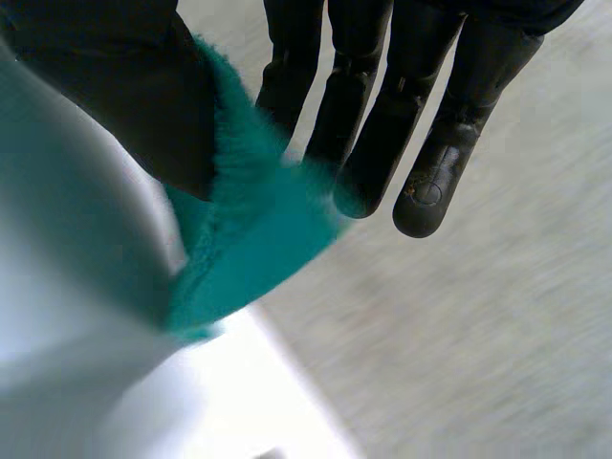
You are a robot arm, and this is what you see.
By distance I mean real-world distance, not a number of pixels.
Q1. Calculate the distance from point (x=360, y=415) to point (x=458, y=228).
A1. about 0.295 meters

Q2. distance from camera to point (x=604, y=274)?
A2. about 0.473 meters

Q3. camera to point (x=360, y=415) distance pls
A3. about 0.529 meters

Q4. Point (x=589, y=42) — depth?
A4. about 0.479 meters

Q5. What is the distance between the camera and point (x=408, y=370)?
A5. about 0.517 meters

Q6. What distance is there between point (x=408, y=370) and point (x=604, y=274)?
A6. about 0.277 meters

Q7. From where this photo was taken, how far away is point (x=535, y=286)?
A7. about 0.488 meters

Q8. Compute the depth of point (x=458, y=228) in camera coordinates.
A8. about 0.507 meters

